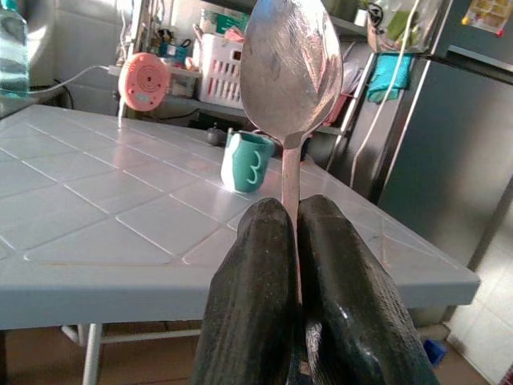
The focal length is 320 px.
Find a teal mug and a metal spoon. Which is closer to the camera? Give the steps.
Teal mug: pixel (248, 152), depth ≈ 53.5 cm
Metal spoon: pixel (291, 66), depth ≈ 12.1 cm
Depths: 12.1 < 53.5
Answer: metal spoon
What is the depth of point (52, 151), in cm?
54.7
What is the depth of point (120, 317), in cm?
29.5
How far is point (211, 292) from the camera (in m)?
0.065
